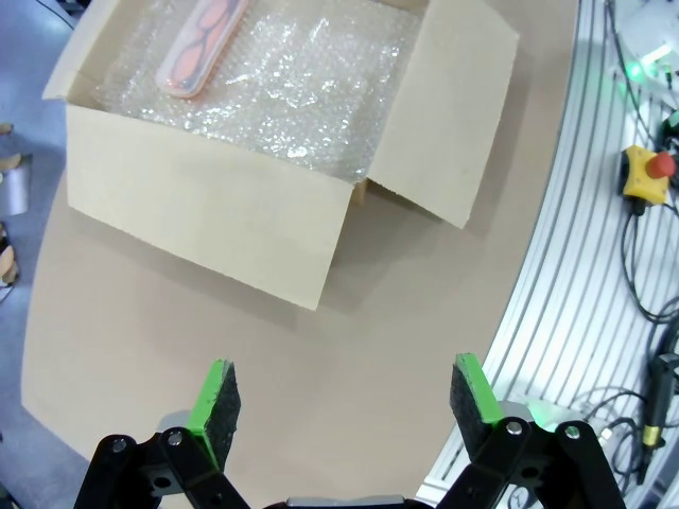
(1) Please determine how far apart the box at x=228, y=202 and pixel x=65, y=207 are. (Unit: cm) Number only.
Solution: 29.9
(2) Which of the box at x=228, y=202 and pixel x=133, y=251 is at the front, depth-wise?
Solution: box at x=228, y=202
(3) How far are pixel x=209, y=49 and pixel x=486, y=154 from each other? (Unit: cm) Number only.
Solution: 33.3
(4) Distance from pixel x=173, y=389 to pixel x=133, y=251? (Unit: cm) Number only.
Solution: 17.5
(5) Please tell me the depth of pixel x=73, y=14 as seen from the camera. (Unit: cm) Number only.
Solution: 132.4
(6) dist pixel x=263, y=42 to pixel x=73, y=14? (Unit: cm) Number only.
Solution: 185.1
